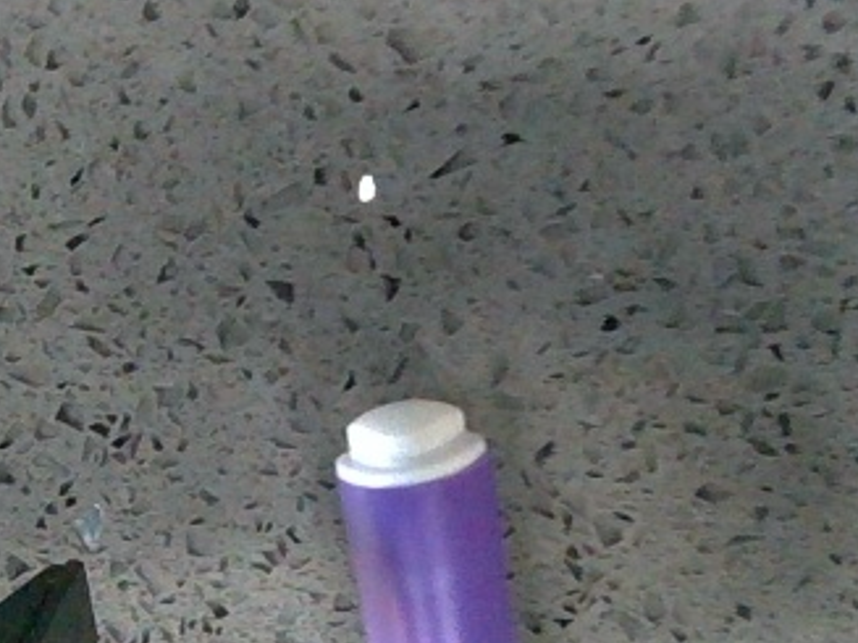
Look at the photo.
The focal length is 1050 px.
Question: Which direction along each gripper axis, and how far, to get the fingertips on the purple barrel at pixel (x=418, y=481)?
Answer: left: 0.3 inches / up: 0.4 inches / forward: 0.3 inches

